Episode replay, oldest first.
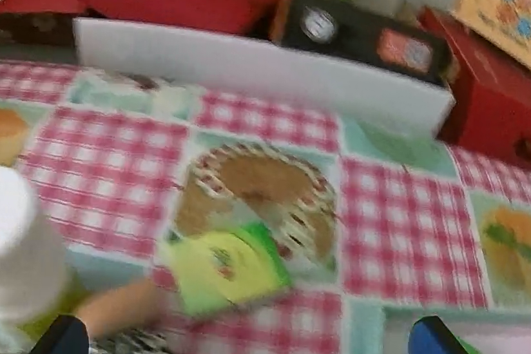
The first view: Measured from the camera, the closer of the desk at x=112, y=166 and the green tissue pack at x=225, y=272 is the green tissue pack.
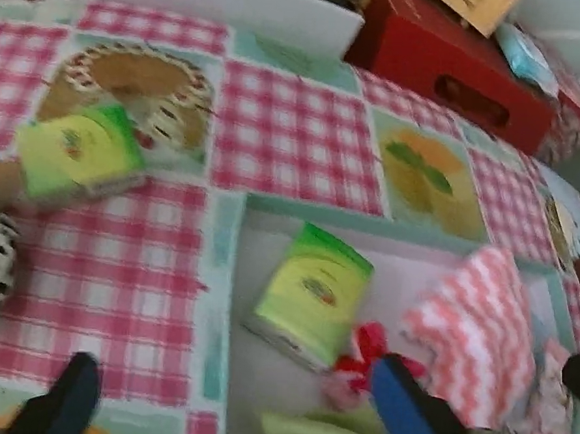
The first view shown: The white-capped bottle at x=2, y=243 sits 13 centimeters from the camera.
